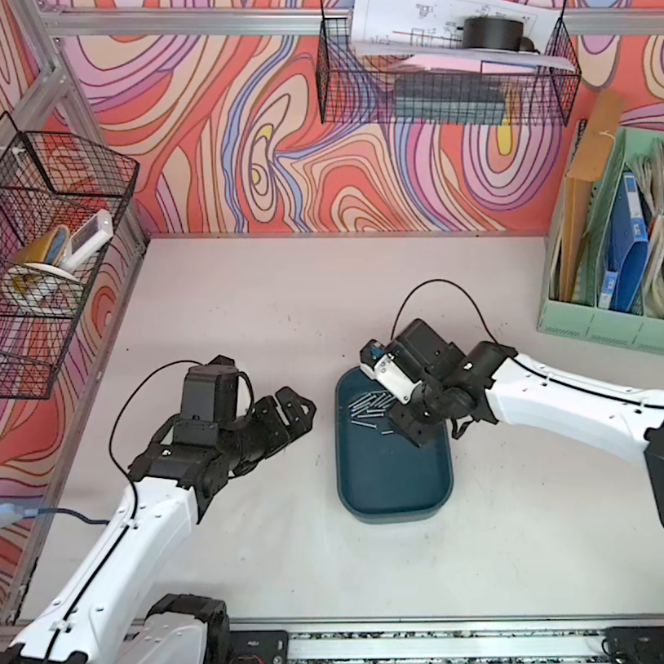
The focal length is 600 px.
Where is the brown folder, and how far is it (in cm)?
(595, 147), 87.9 cm
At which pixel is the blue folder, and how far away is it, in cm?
(618, 287), 99.8 cm
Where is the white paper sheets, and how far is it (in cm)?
(391, 17), 87.4 cm
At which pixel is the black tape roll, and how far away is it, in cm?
(497, 33), 83.4 cm
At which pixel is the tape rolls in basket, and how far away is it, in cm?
(60, 250), 77.0 cm
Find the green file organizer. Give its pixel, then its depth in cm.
(634, 241), 91.9 cm
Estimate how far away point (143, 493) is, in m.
0.56
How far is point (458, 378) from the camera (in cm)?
64.8
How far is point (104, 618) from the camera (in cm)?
44.1
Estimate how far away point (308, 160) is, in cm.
112.8
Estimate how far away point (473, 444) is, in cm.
94.1
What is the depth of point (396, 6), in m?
0.86
